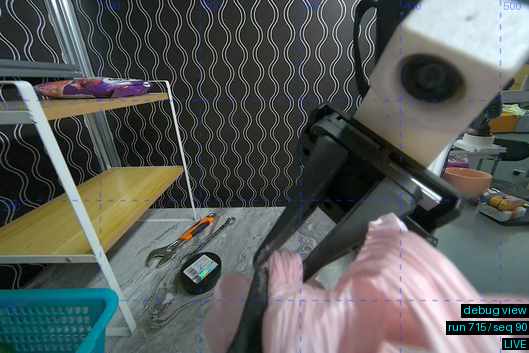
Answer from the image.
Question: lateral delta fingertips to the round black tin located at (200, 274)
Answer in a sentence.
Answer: The horizontal offset in the image from the tool tip to the round black tin located at (200, 274) is 138 mm left.

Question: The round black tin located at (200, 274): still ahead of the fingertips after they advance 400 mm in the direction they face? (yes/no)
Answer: No.

